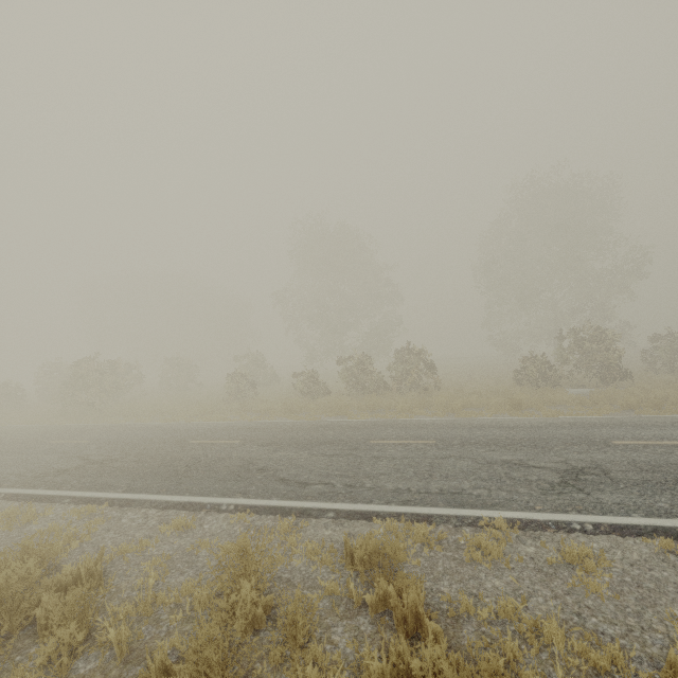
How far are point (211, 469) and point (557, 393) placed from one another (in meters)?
15.8

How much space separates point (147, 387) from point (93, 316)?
76.6 feet

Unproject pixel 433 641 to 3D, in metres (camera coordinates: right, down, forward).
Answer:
(0.82, 2.62, 2.93)

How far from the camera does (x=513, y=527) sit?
5.12 metres

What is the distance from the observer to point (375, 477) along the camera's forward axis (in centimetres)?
704

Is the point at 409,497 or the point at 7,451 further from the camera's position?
the point at 7,451

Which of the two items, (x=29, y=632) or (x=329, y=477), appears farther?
(x=329, y=477)

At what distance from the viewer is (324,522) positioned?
567cm

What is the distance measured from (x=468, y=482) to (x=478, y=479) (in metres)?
0.25

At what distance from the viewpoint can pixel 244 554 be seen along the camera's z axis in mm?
4000

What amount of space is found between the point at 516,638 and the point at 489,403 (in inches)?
531

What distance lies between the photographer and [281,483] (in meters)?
7.07

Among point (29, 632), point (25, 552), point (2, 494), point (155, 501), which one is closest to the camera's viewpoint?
point (29, 632)

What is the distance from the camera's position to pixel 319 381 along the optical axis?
19922 mm

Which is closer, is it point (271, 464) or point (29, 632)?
point (29, 632)

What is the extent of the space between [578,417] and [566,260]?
81.8 ft

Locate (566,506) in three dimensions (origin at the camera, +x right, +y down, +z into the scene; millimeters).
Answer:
(3624, 2678, 5406)

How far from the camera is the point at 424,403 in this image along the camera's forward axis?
15.3m

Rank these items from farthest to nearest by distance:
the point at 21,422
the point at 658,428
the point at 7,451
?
the point at 21,422 → the point at 7,451 → the point at 658,428
